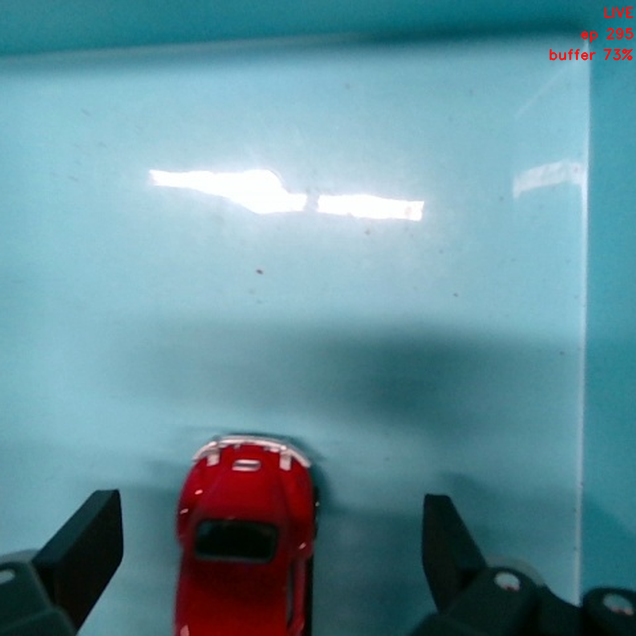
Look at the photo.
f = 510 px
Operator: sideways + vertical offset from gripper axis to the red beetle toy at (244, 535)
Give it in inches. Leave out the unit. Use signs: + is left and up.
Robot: [+0.4, -0.1]
